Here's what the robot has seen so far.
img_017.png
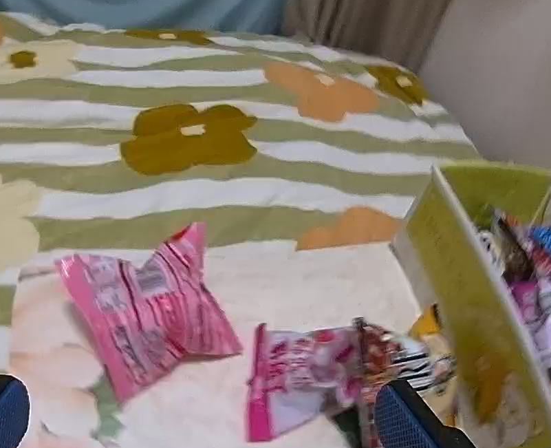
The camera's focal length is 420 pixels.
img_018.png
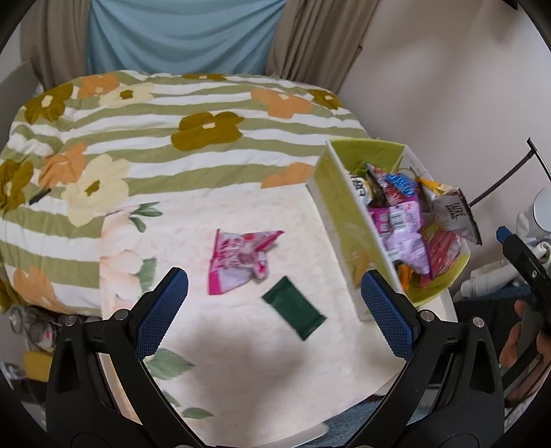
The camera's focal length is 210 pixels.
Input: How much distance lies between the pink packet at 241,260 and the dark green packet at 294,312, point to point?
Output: Just about 113 mm.
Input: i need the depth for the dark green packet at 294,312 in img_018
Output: 290 mm, roughly.
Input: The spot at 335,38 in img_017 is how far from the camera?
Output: About 1434 mm.
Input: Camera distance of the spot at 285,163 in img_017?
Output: Maybe 825 mm.
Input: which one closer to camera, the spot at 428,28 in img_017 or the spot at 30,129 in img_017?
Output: Looks like the spot at 30,129 in img_017.
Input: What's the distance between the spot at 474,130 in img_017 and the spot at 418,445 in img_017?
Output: The distance is about 1408 mm.
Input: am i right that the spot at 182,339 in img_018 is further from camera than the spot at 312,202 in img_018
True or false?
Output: false
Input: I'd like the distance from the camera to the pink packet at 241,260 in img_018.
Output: Around 278 mm.
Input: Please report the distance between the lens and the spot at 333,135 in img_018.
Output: 900 mm from the camera.
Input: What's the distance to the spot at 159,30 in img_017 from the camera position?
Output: I'd estimate 1148 mm.
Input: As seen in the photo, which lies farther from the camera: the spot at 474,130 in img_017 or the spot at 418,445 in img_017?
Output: The spot at 474,130 in img_017 is more distant.
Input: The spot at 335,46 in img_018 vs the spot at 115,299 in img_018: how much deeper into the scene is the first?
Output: The spot at 335,46 in img_018 is 840 mm farther back.
